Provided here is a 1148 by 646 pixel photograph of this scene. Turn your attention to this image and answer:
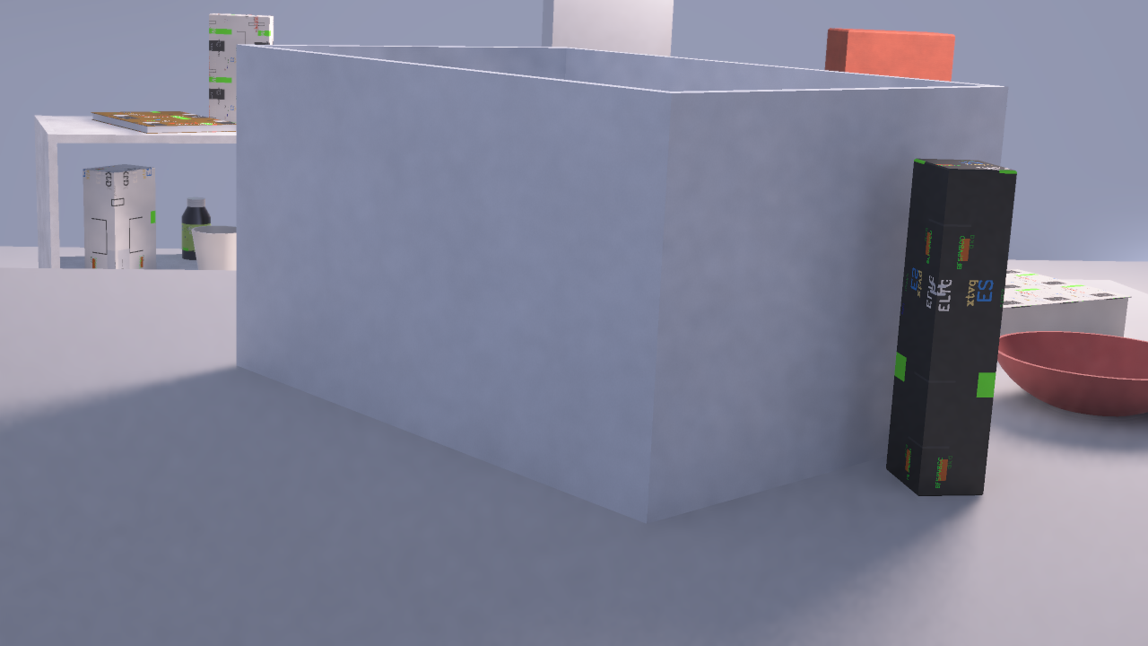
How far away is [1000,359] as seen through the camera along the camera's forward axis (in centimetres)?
108.1

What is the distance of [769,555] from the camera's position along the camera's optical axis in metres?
0.77

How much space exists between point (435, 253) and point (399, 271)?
0.124 ft

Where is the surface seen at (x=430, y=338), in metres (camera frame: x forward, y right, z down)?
(0.926, -0.085, 0.009)

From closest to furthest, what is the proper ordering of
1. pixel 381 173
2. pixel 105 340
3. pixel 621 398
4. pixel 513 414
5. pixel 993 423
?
1. pixel 621 398
2. pixel 513 414
3. pixel 381 173
4. pixel 993 423
5. pixel 105 340

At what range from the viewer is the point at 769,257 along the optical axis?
837 millimetres

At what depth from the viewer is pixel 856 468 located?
36.20 inches

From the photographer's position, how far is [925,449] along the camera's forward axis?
867mm

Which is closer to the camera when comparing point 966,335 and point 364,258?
point 966,335

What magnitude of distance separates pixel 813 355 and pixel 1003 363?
25.7 centimetres

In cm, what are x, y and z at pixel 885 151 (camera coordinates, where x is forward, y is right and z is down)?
(89.0, 17.7, -9.7)

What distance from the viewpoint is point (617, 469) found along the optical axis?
0.82 metres

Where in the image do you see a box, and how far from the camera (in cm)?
(950, 325), 85.4 cm

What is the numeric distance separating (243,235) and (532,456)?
31.1 centimetres

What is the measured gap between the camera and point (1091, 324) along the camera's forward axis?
4.244 ft

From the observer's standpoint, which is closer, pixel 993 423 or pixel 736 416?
pixel 736 416

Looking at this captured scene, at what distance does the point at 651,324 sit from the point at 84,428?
362mm

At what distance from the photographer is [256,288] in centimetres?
106.1
